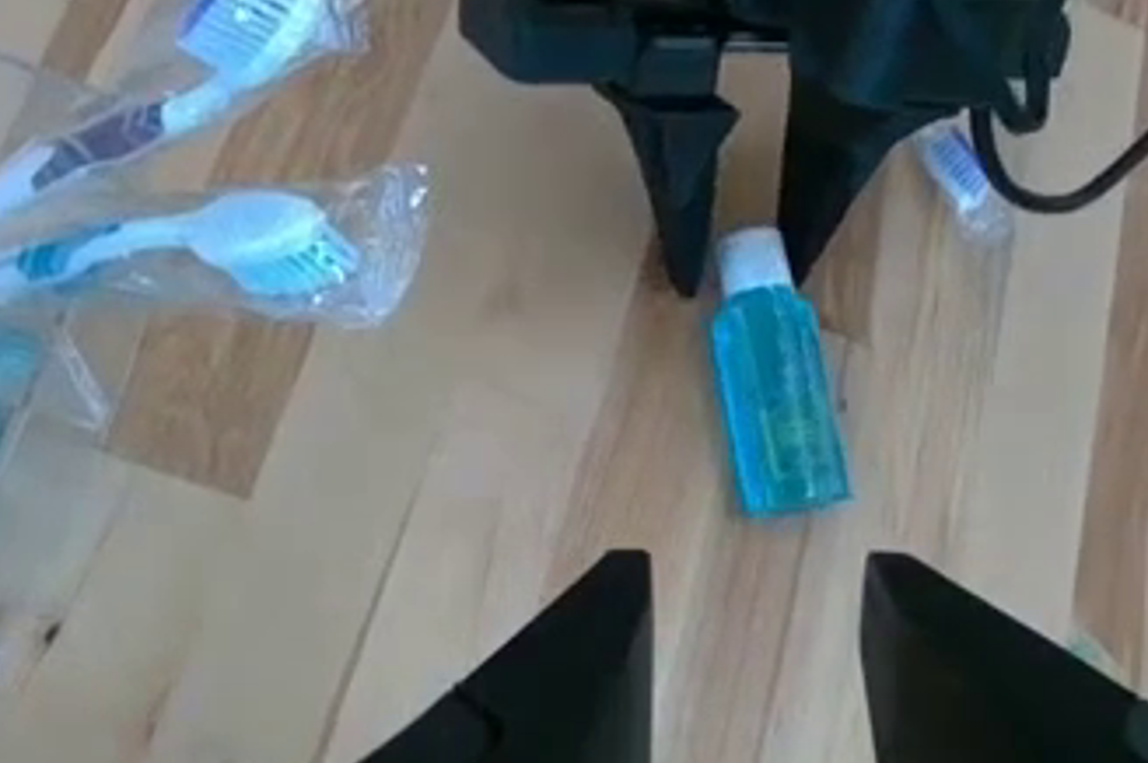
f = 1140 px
Sliding the short teal bottle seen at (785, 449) over to the white cap seen at (757, 264) would move it in the image in this vertical direction: up.
Centring the short teal bottle horizontally in the photo means moving it to the left.
